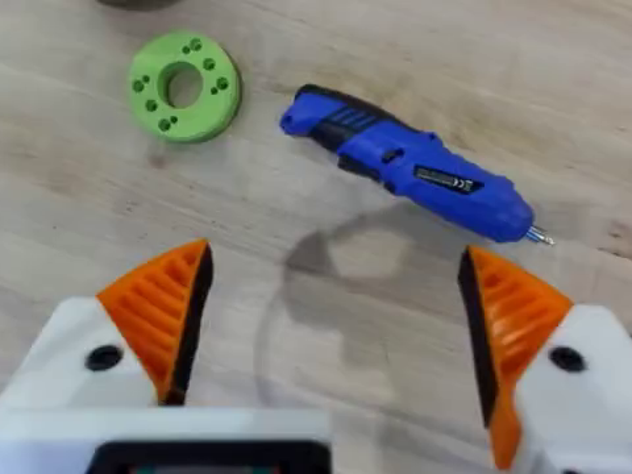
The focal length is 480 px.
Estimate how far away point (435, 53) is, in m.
0.394
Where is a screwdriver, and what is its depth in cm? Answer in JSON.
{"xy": [415, 163], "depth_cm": 35.2}
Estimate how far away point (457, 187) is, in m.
0.349
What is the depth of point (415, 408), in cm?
39.2
